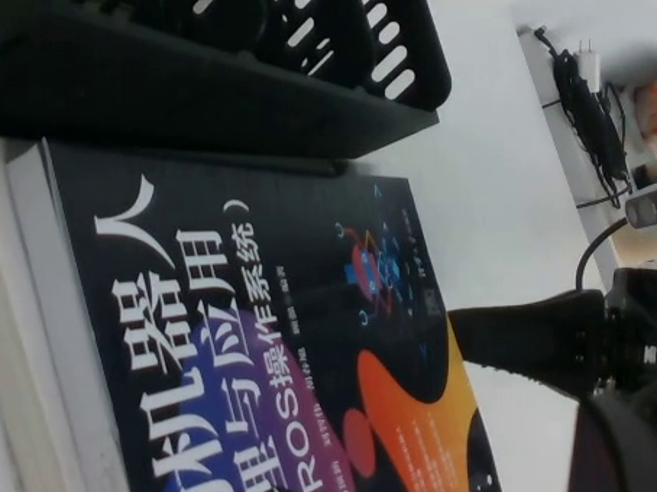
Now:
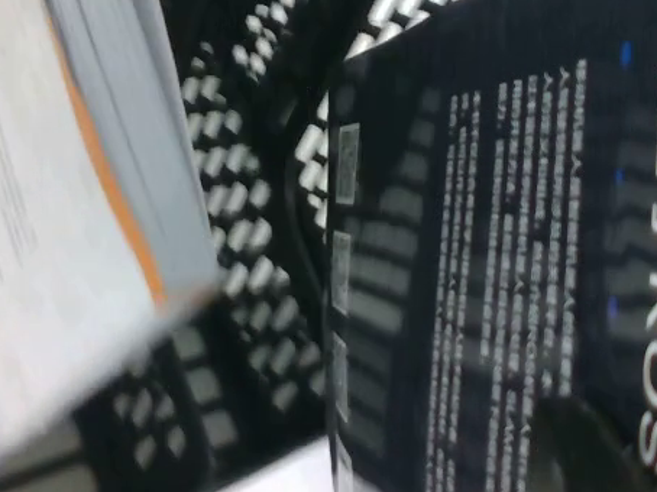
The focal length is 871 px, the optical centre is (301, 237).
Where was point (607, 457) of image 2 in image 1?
on the gripper
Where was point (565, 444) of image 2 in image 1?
on the gripper
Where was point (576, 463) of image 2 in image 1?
on the gripper
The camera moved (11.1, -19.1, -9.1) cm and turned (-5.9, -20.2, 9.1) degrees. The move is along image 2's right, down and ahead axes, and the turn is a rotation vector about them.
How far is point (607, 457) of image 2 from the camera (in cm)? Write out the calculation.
In image 1: it moves with the camera, so can't triangulate
Depth by eye: about 9.2 cm
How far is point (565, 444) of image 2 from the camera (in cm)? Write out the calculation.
In image 1: it moves with the camera, so can't triangulate
Depth by eye: about 9.6 cm
